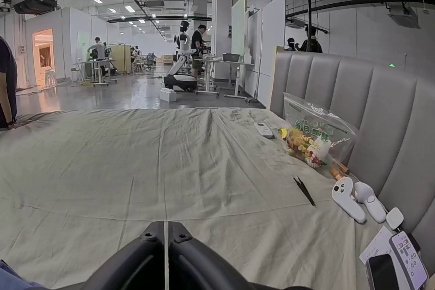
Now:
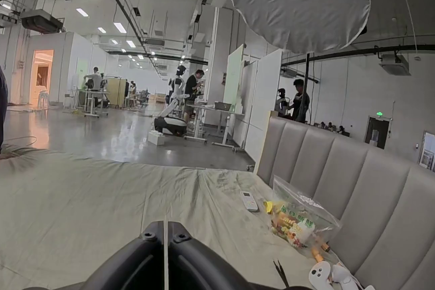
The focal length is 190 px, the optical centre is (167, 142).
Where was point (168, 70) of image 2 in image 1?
[172, 30]
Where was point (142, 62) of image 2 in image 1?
[144, 26]
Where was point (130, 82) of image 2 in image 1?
[134, 47]
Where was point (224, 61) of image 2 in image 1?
[227, 14]
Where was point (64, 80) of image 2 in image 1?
[68, 56]
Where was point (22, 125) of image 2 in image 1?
[33, 105]
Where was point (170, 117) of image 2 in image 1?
[179, 74]
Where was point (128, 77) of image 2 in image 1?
[132, 43]
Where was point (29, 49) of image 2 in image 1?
[27, 33]
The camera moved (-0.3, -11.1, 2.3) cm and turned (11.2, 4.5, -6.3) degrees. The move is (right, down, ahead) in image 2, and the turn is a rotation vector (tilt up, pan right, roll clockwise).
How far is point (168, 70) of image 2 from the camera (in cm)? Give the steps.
Match in image 1: (172, 30)
Lens distortion: too large to triangulate
Estimated depth ≈ 666.1 cm
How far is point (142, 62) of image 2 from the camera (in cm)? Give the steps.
Match in image 1: (144, 26)
Lens distortion: too large to triangulate
Estimated depth ≈ 662.3 cm
